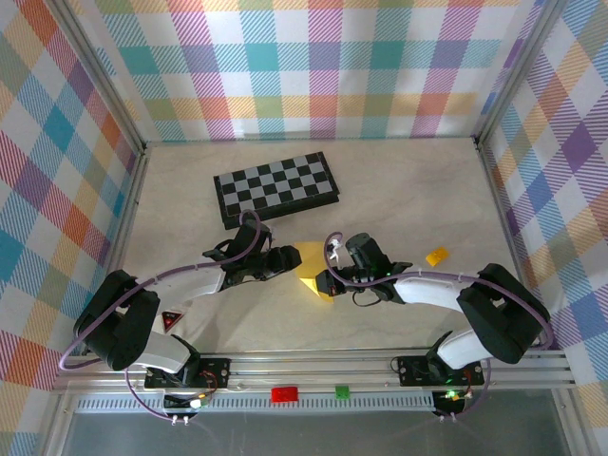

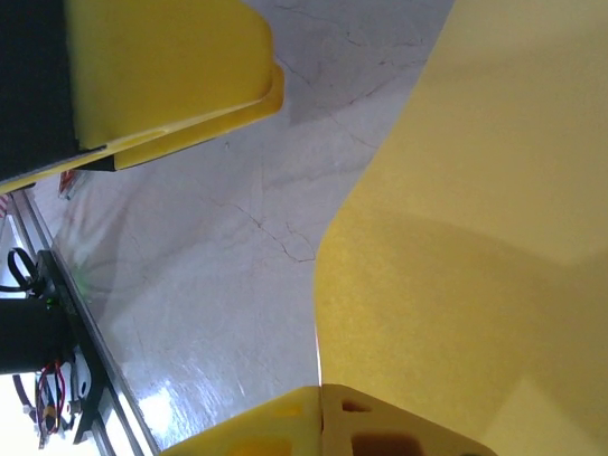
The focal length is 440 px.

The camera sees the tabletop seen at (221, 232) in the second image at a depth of 9.1 inches.
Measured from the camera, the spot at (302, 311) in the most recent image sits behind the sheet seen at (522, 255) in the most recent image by 2.4 inches.
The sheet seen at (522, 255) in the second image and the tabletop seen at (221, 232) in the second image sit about 6.0 inches from each other.
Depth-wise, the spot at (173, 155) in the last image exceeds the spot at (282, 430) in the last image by 8.2 inches.
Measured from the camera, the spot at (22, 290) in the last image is 16.1 inches away.
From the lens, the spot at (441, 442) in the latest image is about 2.5 inches away.
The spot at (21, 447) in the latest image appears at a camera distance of 17.4 inches.
